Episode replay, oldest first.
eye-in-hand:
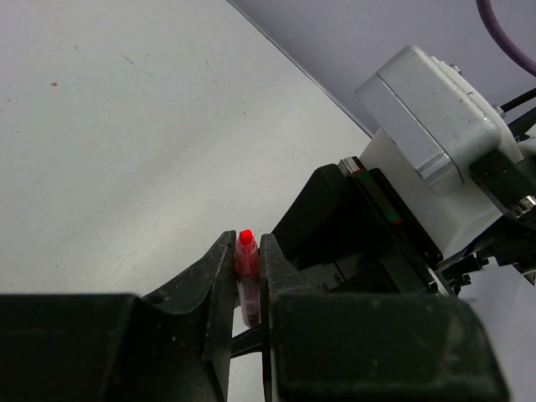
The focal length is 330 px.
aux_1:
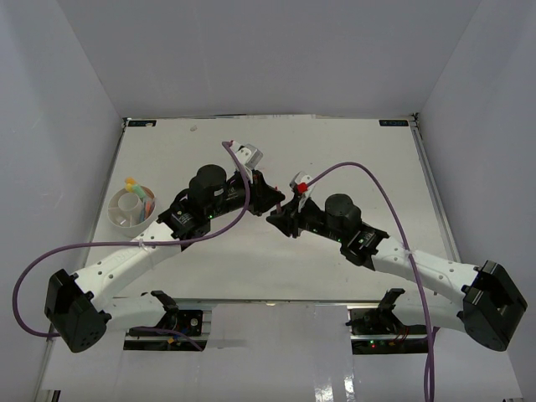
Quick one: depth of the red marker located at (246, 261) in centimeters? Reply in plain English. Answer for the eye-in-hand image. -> The depth at the red marker located at (246, 261) is 12.9 cm.
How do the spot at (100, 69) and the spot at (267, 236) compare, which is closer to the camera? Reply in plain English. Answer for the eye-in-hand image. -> Measured from the camera, the closer of the spot at (100, 69) and the spot at (267, 236) is the spot at (267, 236).
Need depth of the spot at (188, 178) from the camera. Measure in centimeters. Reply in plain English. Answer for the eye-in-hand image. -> The range from the camera to the spot at (188, 178) is 44.9 cm.
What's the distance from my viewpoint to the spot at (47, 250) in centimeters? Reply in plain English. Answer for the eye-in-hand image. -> Looking through the camera, the spot at (47, 250) is about 34.3 cm away.
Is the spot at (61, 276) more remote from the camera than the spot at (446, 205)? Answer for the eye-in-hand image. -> Yes.
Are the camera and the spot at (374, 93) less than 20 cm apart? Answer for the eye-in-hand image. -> Yes.
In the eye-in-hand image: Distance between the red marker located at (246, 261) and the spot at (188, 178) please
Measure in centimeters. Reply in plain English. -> Measured in 3D, the distance from the red marker located at (246, 261) to the spot at (188, 178) is 33.7 cm.
